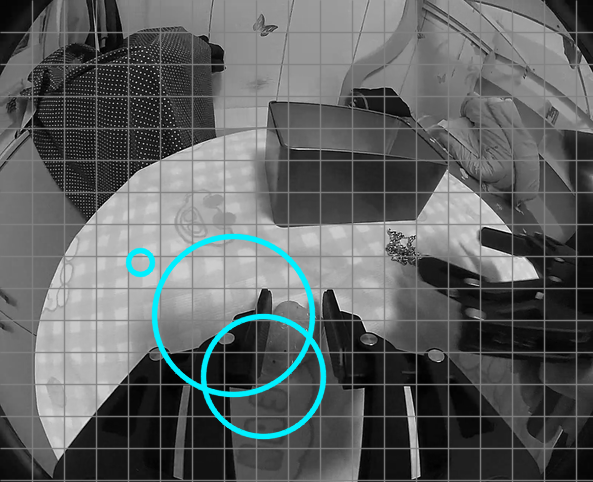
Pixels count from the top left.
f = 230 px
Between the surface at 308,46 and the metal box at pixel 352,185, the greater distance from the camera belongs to the surface at 308,46.
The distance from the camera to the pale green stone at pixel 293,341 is 112 millimeters.
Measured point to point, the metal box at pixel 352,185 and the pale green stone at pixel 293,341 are 107 millimeters apart.
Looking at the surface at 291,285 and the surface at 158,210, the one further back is the surface at 158,210.
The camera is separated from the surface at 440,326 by 135 millimeters.
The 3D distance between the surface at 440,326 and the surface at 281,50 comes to 1288 millimeters.
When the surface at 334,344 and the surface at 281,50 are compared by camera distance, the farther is the surface at 281,50.
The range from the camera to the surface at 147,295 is 123 millimeters.
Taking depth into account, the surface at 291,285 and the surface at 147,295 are 97 millimeters apart.
